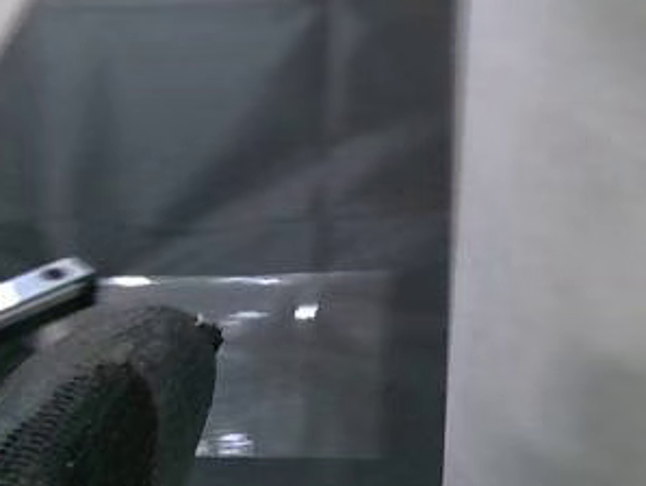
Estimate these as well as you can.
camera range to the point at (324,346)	27 centimetres
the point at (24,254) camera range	31 centimetres
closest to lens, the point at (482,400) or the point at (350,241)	the point at (482,400)
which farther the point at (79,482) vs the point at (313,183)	the point at (313,183)
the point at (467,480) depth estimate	8 centimetres
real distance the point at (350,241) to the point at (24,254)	11 centimetres
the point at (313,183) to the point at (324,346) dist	8 centimetres
